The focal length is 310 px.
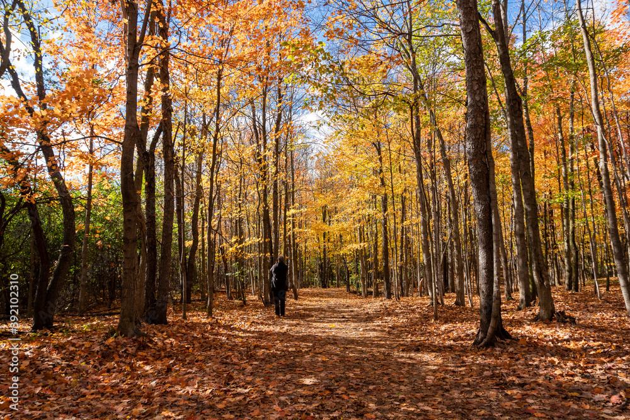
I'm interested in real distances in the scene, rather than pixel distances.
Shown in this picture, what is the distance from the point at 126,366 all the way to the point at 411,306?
976cm

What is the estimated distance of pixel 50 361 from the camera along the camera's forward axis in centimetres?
461

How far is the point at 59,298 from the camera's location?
1256 cm

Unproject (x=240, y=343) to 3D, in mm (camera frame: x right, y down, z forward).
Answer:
(-1596, 2854, 6730)

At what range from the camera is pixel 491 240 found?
5.75m

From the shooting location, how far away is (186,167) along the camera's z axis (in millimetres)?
16250

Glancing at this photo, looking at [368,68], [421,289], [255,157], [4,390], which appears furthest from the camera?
[421,289]

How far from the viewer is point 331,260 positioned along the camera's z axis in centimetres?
3984

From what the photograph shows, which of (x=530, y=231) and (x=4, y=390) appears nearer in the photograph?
(x=4, y=390)

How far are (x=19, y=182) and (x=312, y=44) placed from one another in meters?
7.14

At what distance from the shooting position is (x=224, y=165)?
64.6 feet

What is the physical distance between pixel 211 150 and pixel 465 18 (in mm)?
10548

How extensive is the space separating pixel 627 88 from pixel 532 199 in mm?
8911

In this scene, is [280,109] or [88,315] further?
[280,109]

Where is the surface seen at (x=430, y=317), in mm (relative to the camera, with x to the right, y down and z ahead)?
(3430, 3178, 9344)

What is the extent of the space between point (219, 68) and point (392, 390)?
31.0 ft

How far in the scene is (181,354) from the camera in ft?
18.4

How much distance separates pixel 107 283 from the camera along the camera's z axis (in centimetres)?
1548

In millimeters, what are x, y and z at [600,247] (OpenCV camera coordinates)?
(23310, 3091, 25750)

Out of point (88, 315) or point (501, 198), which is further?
point (501, 198)

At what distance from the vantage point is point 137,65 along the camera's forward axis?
19.2 feet

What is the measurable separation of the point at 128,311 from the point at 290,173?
16977 mm

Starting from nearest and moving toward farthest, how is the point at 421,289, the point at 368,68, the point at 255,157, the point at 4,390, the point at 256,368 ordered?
the point at 4,390
the point at 256,368
the point at 368,68
the point at 255,157
the point at 421,289
